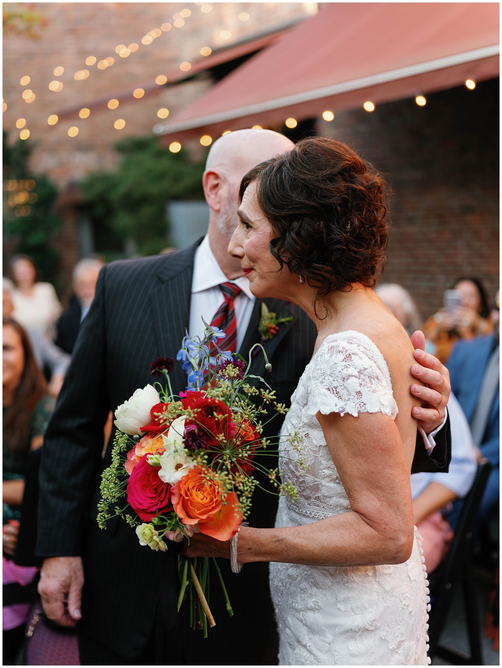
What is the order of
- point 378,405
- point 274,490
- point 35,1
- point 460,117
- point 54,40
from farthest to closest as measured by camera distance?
point 54,40 > point 35,1 > point 460,117 > point 274,490 > point 378,405

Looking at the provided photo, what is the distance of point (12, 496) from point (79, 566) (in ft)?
3.97

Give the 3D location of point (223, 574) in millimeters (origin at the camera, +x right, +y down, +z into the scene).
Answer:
(-82, 717, 1802)

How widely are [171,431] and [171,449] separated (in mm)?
49

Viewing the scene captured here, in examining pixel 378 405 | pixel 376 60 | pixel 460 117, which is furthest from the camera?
pixel 460 117

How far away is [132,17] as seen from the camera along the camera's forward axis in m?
12.7

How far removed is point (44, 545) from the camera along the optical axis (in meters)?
1.92

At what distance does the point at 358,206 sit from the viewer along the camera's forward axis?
1.49 metres

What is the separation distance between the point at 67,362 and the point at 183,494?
4.84 meters

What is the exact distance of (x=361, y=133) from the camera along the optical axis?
7844 millimetres

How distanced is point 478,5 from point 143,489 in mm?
3858

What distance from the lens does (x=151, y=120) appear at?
13742 millimetres

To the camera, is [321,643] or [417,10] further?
[417,10]

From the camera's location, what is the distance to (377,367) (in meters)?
1.37

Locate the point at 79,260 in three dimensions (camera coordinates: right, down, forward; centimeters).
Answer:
(-387, -165, 1362)

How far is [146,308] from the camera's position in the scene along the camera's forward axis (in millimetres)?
1982

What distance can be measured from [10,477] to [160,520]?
7.11ft

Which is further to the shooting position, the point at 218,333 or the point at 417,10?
the point at 417,10

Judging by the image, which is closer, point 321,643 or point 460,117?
point 321,643

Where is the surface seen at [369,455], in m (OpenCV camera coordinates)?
(0.26, 0.26, 1.31)

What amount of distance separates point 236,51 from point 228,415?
754cm

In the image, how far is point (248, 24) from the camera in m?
11.0

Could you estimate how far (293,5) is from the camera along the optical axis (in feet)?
33.4
